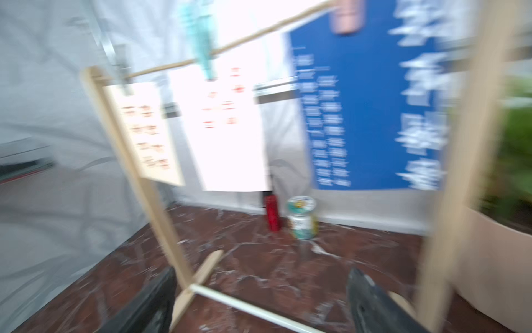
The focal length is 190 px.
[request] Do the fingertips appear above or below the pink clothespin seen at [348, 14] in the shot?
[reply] below
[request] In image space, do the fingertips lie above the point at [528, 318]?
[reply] yes
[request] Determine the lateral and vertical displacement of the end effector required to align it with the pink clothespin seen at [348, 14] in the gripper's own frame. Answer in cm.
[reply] right 5.7 / up 11.7
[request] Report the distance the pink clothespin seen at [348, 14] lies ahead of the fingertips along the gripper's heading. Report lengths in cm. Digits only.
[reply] 9.1
